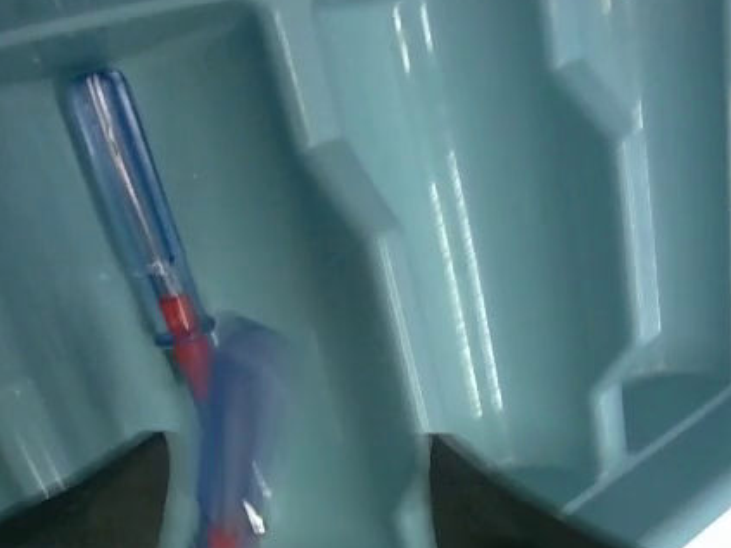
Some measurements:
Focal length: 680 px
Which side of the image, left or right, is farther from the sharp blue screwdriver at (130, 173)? right
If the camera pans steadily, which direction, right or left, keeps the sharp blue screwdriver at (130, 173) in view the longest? left
